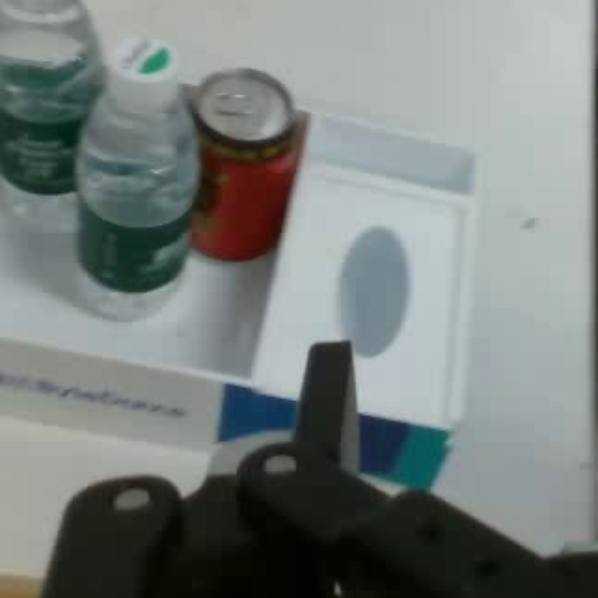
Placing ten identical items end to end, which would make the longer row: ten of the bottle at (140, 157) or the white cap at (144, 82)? The bottle.
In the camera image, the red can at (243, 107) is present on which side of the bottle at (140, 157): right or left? Right.
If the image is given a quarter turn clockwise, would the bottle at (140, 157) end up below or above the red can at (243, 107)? Above.
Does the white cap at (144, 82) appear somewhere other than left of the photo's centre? No.
